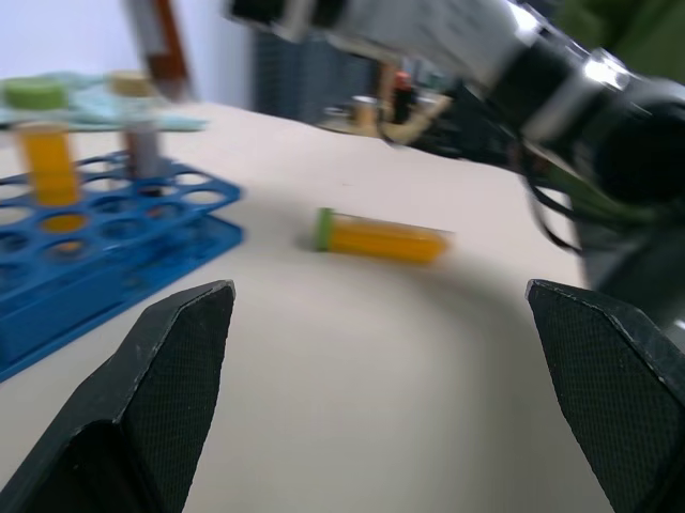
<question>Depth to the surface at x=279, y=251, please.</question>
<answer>0.343 meters</answer>
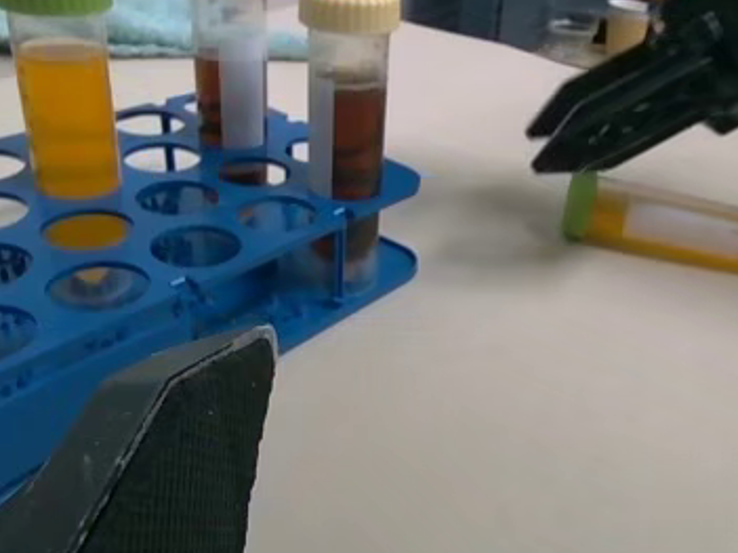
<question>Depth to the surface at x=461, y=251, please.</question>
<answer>0.369 meters</answer>
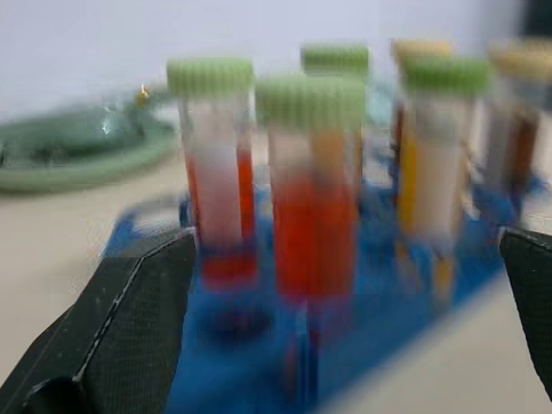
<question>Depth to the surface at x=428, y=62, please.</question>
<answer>0.178 meters</answer>
